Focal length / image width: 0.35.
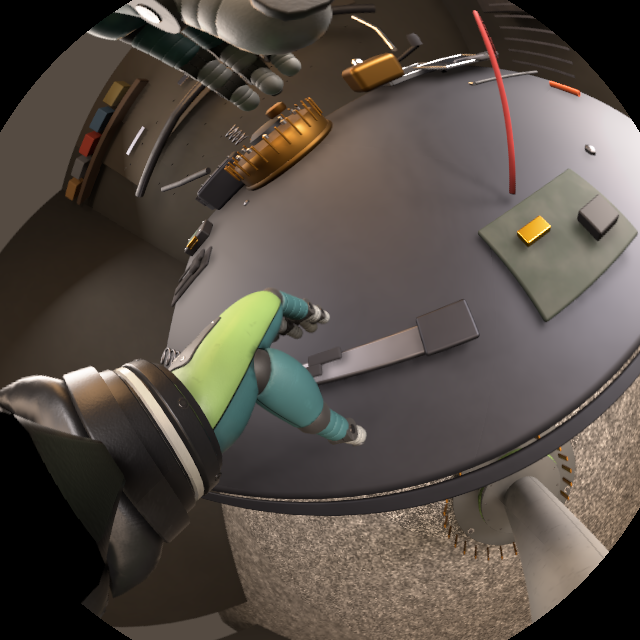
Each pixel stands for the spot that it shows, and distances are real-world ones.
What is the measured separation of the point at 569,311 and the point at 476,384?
0.136 meters

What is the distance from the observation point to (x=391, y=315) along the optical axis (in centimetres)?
25.9

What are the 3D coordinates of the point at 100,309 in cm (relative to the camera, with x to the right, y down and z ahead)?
(-174.8, -8.4, 116.6)

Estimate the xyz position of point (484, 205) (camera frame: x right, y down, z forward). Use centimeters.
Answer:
(23.0, -16.0, 22.4)

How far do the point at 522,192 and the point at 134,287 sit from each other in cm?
239.3

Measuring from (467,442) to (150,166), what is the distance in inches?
80.88

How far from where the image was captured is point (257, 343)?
9.9 cm

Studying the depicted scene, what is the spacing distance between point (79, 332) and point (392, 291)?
1.972m

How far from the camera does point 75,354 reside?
2.851ft

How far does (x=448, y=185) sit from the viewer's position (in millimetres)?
271

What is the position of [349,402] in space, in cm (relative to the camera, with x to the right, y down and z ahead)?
(3.5, 9.7, 24.8)

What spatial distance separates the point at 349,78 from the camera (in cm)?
49.6

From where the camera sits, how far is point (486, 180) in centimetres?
23.0

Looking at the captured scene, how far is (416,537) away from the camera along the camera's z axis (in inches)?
22.56

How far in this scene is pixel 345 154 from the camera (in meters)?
0.499

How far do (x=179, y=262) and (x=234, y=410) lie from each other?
267.2cm

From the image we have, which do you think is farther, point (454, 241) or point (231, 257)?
point (231, 257)

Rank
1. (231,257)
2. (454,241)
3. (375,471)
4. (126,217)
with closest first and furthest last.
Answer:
(375,471)
(454,241)
(231,257)
(126,217)

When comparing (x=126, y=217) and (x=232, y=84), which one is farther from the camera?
(x=126, y=217)

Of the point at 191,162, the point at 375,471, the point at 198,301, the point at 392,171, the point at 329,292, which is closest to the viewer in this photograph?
the point at 375,471

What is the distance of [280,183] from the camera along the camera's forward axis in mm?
672

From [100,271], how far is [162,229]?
2.583 ft

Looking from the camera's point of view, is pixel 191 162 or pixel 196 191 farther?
pixel 196 191
